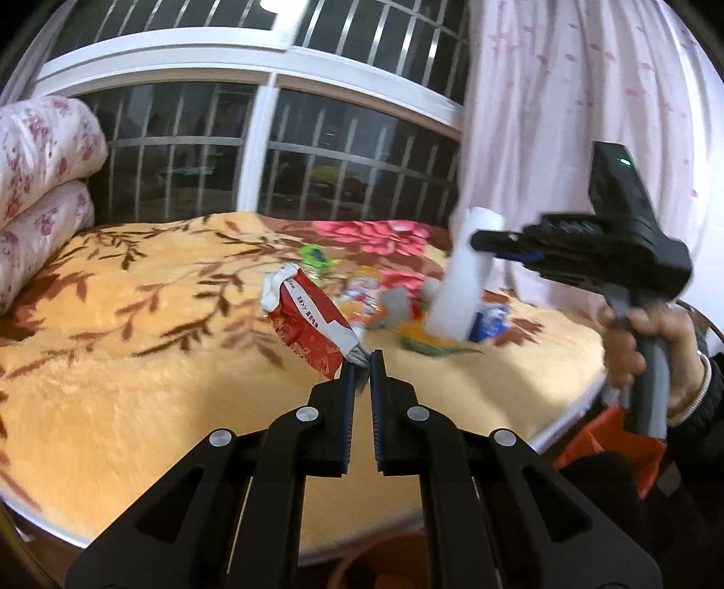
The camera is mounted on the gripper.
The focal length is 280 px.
the spot at (276, 346) camera depth = 0.299 meters
measured distance the spot at (276, 346) to the spot at (263, 483) = 0.259 meters
distance the spot at (435, 258) to the spot at (440, 160) = 0.474 meters
direct distance the spot at (580, 385)–the spot at (176, 247) = 0.760 meters
the spot at (440, 160) camera distance = 0.962 meters
the spot at (435, 258) distance to camera = 0.757 meters
